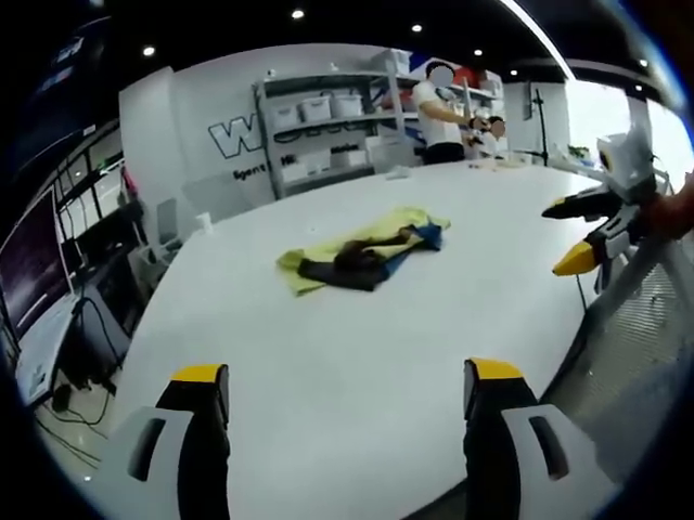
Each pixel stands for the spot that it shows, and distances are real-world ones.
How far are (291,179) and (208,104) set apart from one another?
1461 mm

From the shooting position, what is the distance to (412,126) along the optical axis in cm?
302.4

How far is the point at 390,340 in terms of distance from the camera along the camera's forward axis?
0.24m

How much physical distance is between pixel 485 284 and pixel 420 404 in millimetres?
203

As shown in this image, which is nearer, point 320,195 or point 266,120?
point 320,195

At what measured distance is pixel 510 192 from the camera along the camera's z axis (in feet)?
2.21

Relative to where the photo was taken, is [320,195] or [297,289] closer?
[297,289]

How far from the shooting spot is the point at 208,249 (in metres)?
0.64

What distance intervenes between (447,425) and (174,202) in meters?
2.36

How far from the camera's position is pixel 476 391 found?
0.07 metres

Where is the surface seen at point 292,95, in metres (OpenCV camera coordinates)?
(-0.715, -1.984, 2.214)

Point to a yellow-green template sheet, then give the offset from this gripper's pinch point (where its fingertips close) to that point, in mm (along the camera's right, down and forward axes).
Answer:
(291, 260), offset (-108, -49, 289)

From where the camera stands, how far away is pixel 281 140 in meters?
2.38

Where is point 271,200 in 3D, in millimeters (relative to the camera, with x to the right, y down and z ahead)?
(-953, -704, 2588)

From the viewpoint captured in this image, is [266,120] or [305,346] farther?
[266,120]

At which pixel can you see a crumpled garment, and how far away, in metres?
(358, 261), 0.360 metres

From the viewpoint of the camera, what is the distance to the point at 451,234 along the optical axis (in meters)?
0.45

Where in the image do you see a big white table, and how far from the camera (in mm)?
(358, 358), 231 mm

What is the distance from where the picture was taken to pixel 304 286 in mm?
364

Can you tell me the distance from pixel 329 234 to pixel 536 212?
0.58 meters
